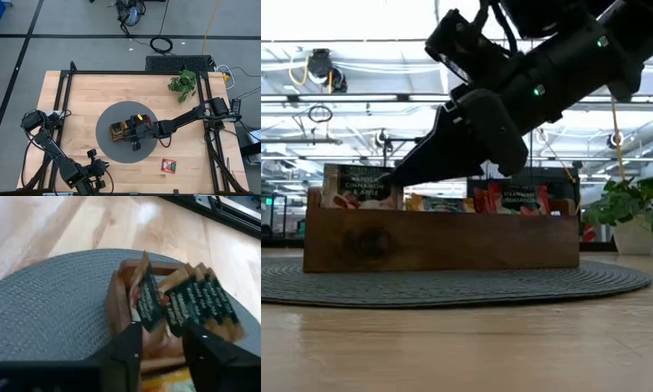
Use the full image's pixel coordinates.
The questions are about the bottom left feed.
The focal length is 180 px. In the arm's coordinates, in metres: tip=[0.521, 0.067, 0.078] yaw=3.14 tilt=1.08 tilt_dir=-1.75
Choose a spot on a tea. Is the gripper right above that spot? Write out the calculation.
Tea: pixel (187, 302)
Going straight down, the gripper lands at: (156, 332)
Offset right in the image ≈ 0.023 m
Offset up in the image ≈ 0.026 m
Image right, in the arm's axes = (cos(yaw), sin(yaw)) = (cos(3.14), sin(3.14)) = (-1.000, 0.002)
Image up, in the arm's axes = (-sin(yaw), cos(yaw)) = (-0.002, -1.000)
Move = offset right · image right + offset up · image up = 0.023 · (-1.000, 0.002) + 0.026 · (-0.002, -1.000) = (-0.023, -0.026) m
Goal = tip + move = (0.521, 0.067) + (-0.023, -0.026) = (0.498, 0.041) m
Distance to move = √((-0.023)² + (-0.026)²) = 0.035 m
Lined up (within 0.02 m)? 0.035 ≥ 0.02, so no
